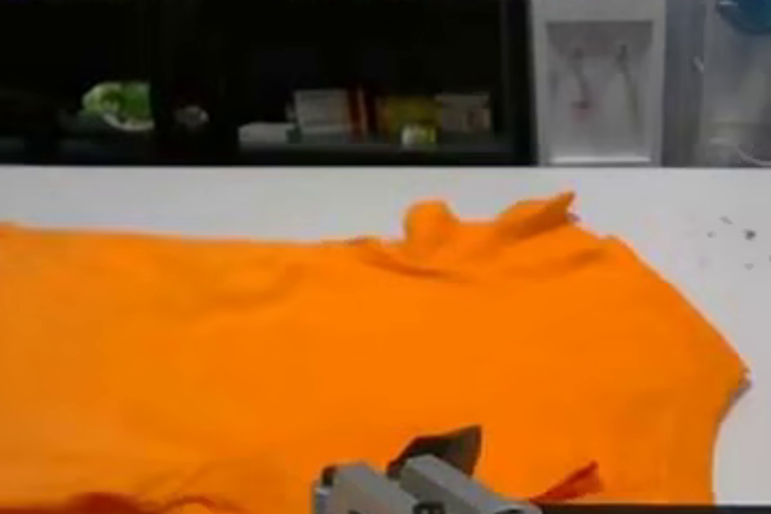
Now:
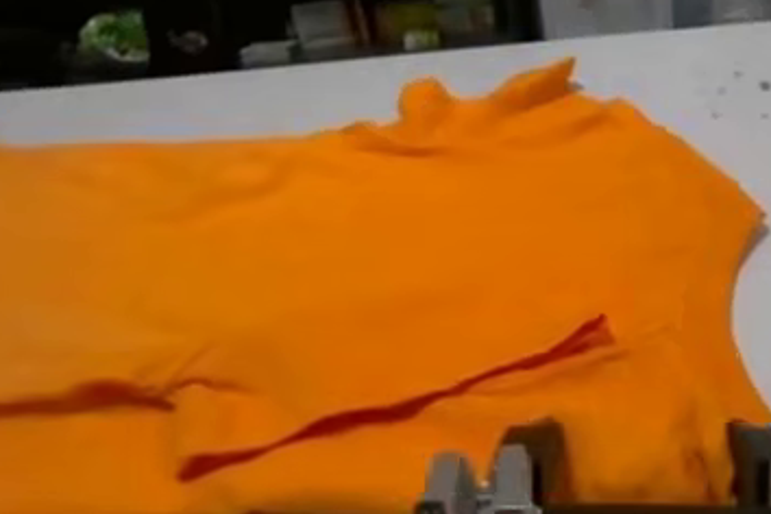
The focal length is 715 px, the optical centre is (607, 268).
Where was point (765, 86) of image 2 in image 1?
[750, 234]
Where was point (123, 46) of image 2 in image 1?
[123, 115]
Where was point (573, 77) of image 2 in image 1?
[572, 209]
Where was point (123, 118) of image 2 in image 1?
[132, 207]
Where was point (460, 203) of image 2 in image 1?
[460, 330]
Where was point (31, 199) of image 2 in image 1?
[37, 285]
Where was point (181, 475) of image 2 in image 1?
out of view
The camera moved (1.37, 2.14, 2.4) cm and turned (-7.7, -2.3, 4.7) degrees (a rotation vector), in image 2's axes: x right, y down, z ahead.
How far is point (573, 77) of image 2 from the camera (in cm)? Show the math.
In image 1: (572, 209)
Lens distortion: small
Corrected for the turn = (572, 209) rotated by (7.7, 2.3, -4.7) degrees = (592, 113)
Disparity in y = 113 - 77 = 36 px
Pixels from centre = 113 - 268 = -155 px
Depth = (focal length * move down - pixels from centre * move ahead) / disparity = (715 * 2.14 - (-155) * 2.4) / 36 = (1530.1 - (-372)) / 36 = 1902.1 / 36 = 52.8 cm
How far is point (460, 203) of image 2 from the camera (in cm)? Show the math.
In image 1: (460, 330)
Lens distortion: small
Corrected for the turn = (460, 330) rotated by (7.7, 2.3, -4.7) degrees = (492, 244)
Disparity in y = 244 - 203 = 41 px
Pixels from centre = 244 - 268 = -24 px
Depth = (focal length * move down - pixels from centre * move ahead) / disparity = (715 * 2.14 - (-24) * 2.4) / 41 = (1530.1 - (-57.6)) / 41 = 1587.7 / 41 = 38.7 cm
